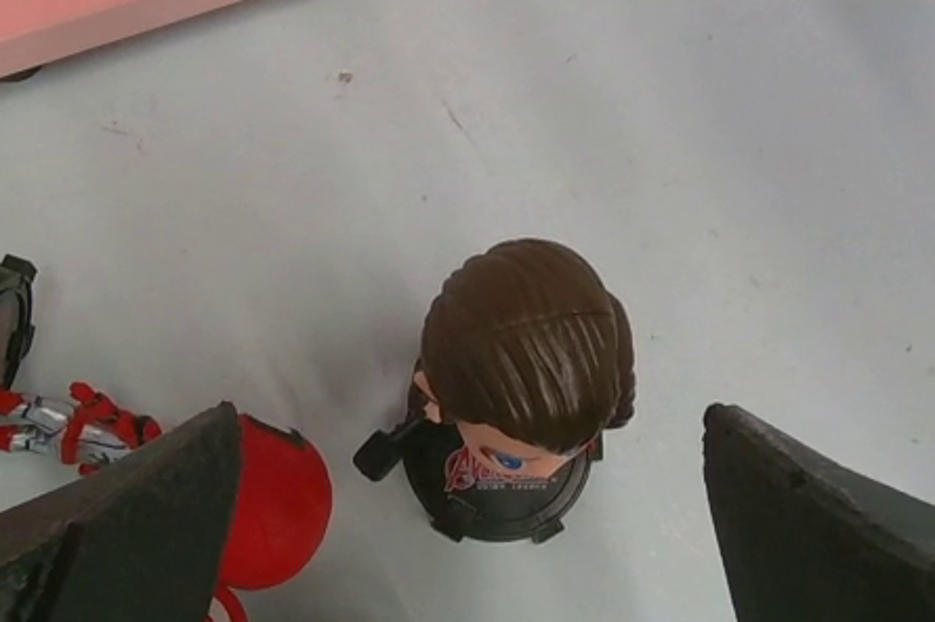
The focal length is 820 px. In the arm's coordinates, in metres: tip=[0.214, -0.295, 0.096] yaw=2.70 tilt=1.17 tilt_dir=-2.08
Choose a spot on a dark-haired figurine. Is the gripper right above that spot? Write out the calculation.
Dark-haired figurine: pixel (524, 370)
Going straight down, the gripper lands at: (464, 431)
Error right in the image: about 0.010 m
Error up in the image: about 0.010 m
Image right, in the arm's axes = (cos(yaw), sin(yaw)) = (cos(2.70), sin(2.70)) = (-0.904, 0.427)
Image up, in the arm's axes = (-sin(yaw), cos(yaw)) = (-0.427, -0.904)
Move = error right * image right + error up * image up = 0.010 * (-0.904, 0.427) + 0.010 * (-0.427, -0.904) = (-0.013, -0.005) m
Goal = tip + move = (0.214, -0.295) + (-0.013, -0.005) = (0.201, -0.300) m
Length of the move = sqrt((-0.013)^2 + (-0.005)^2) = 0.014 m
Lined up (within 0.02 m)? 0.014 < 0.02, so yes
